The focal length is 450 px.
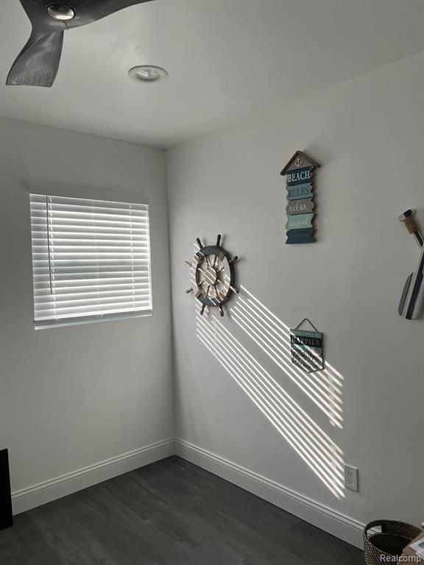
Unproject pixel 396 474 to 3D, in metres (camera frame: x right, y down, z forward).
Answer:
(0.89, 0.92, 2.18)

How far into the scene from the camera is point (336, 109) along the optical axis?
2.34 metres

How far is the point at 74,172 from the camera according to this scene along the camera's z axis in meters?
3.00

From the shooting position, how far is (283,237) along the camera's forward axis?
2.64m

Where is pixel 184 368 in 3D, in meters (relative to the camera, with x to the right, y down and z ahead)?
(-0.21, 0.65, 3.42)

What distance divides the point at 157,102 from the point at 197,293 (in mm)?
1309

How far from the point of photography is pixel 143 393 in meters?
3.36

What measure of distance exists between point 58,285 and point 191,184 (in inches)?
46.1

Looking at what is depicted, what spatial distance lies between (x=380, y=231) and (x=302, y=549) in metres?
1.66

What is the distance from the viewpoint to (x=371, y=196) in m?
2.21

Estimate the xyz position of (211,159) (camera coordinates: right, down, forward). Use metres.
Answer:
(0.00, -0.85, 3.11)

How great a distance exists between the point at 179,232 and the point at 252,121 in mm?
1001

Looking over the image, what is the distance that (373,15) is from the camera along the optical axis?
168 cm

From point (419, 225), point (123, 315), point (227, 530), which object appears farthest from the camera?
point (123, 315)

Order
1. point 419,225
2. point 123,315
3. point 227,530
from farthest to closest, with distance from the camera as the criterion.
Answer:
point 123,315 → point 227,530 → point 419,225

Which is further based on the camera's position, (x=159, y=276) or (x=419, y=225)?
(x=159, y=276)

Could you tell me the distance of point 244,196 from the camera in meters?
2.87

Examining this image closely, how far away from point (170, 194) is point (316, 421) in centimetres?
196

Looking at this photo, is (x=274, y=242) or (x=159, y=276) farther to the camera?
(x=159, y=276)

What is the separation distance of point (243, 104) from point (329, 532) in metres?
2.41

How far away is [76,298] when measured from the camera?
3.01m

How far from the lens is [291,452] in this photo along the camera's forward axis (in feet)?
8.71
